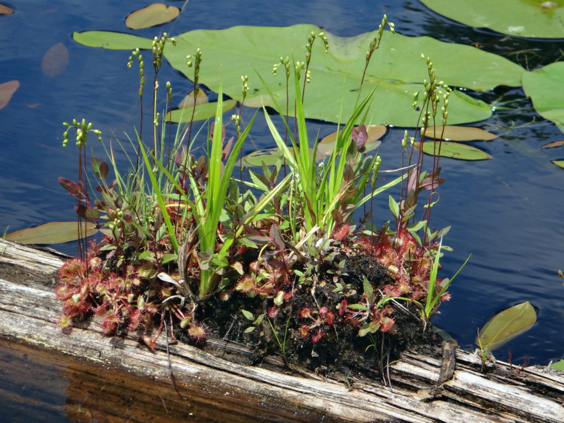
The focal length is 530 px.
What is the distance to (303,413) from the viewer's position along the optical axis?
5.45ft

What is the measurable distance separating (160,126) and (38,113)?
89 cm

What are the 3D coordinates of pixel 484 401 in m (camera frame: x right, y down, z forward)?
(0.64, 0.60, 1.67)

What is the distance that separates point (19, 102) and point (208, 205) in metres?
2.44

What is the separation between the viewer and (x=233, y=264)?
180 centimetres

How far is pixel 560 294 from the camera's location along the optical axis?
2469mm

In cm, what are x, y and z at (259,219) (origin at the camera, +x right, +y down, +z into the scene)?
(-8, 3, 184)

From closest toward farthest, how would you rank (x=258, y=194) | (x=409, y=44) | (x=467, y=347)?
(x=467, y=347) < (x=258, y=194) < (x=409, y=44)

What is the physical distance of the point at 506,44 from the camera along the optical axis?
4199 millimetres

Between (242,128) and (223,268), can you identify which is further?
(242,128)

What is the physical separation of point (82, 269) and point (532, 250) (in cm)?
212

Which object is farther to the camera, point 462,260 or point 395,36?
point 395,36

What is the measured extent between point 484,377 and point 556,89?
2500 mm

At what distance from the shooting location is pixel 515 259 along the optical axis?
2.62m

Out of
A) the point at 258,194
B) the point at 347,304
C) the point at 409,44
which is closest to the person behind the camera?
the point at 347,304

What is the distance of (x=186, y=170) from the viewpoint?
1798 mm

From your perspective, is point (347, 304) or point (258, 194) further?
point (258, 194)

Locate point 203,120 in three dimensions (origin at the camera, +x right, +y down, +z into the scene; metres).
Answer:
(-0.49, -0.57, 3.27)

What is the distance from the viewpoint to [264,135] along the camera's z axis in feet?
10.8

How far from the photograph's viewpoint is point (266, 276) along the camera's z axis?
5.72 ft

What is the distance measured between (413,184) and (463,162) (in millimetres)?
1458

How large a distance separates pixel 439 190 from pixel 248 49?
1.69m

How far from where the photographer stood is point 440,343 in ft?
5.91
